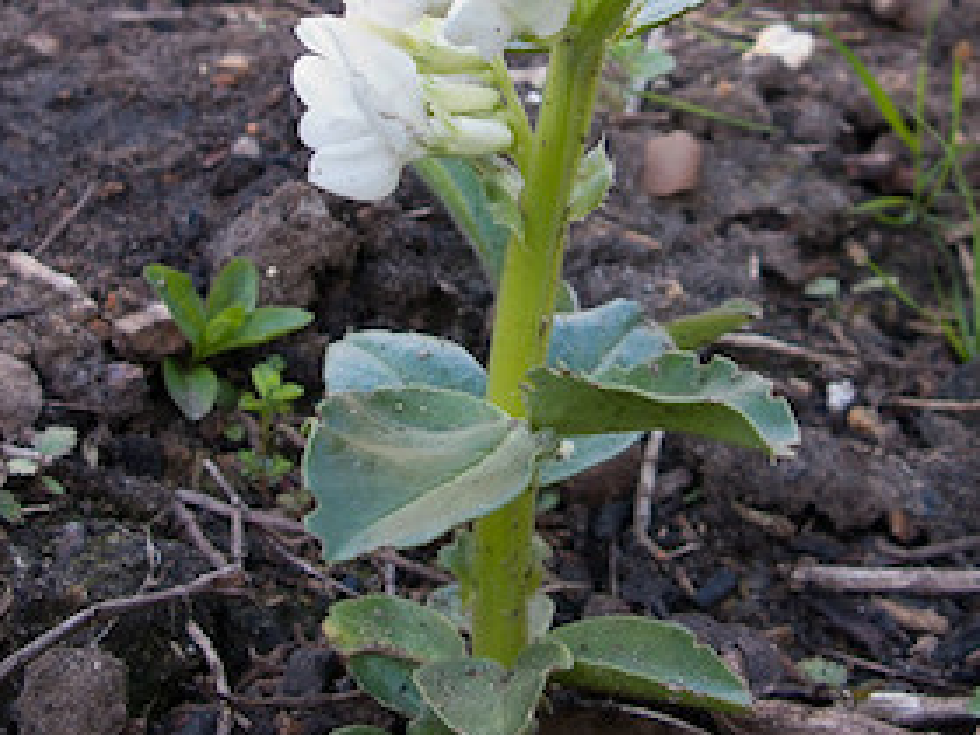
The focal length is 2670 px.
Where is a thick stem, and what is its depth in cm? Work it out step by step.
Position in the image: (530, 341)
Endpoints: (488, 656), (579, 33)
Size in pixels = √((579 - 488)² + (656 - 33)²) = 630 px
Physical size ≈ 11.0 cm
Depth = focal length × physical size / size in pixels = 2670 × 11.0 / 630 = 46.6 cm
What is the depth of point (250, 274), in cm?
58.4
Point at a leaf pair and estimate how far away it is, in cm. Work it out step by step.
Position in the image: (484, 453)
Endpoints: (306, 463), (761, 379)
Size in pixels = √((761 - 306)² + (463 - 379)²) = 463 px
Physical size ≈ 7.7 cm
Depth = focal length × physical size / size in pixels = 2670 × 7.7 / 463 = 44.4 cm
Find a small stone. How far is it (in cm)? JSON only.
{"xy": [71, 708], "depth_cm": 48.9}
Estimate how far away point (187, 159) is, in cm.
65.9
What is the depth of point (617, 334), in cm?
50.2
